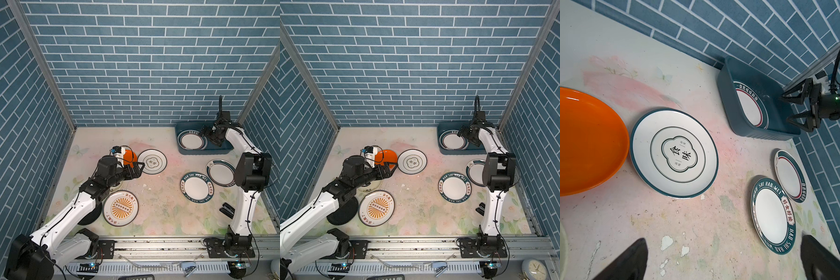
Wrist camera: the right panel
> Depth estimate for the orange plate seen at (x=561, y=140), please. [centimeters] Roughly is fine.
Around 25 centimeters.
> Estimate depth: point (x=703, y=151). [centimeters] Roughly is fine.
I'd estimate 37 centimeters.
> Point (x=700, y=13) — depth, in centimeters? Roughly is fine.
I'd estimate 44 centimeters.
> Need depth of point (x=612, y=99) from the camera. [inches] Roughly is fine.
Point (x=612, y=99) sits about 13 inches away.
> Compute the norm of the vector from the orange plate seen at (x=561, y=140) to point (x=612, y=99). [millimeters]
They're about 106 millimeters apart.
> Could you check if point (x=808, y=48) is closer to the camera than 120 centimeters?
yes
